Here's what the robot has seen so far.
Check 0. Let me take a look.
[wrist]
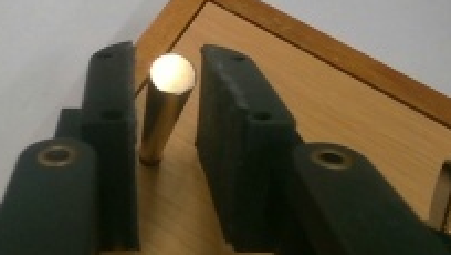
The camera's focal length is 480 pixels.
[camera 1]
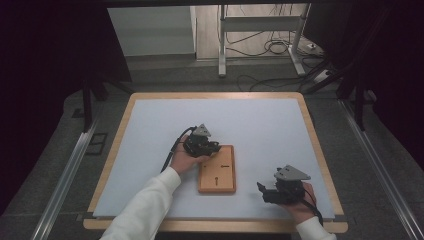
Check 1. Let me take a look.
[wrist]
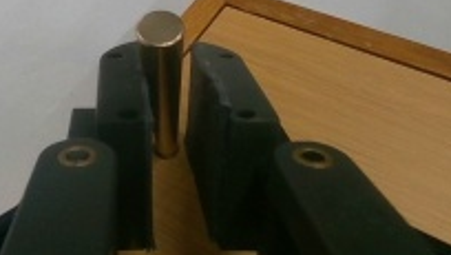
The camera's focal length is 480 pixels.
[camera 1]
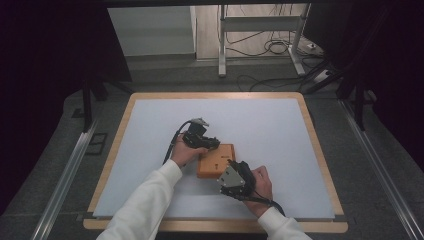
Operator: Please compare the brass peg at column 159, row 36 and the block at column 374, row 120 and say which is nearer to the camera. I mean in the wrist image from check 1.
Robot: The brass peg
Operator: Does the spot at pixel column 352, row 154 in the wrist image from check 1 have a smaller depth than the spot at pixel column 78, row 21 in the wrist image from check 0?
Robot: Yep
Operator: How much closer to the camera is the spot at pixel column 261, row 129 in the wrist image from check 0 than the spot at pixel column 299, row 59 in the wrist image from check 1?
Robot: 46 mm
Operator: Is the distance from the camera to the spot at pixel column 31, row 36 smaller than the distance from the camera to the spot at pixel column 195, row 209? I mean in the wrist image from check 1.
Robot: Nope
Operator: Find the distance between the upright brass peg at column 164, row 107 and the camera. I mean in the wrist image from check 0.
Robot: 80 mm
